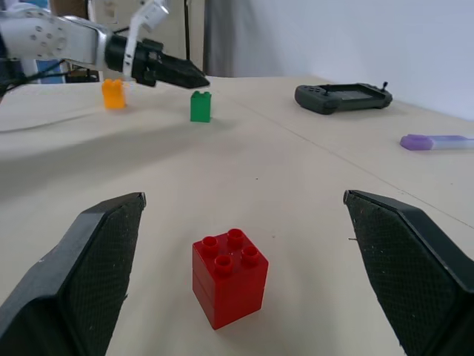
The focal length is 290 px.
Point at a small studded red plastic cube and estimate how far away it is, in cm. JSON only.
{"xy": [229, 267], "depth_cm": 14.3}
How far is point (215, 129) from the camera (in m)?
0.43
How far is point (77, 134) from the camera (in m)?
0.38
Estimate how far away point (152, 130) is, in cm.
41.2
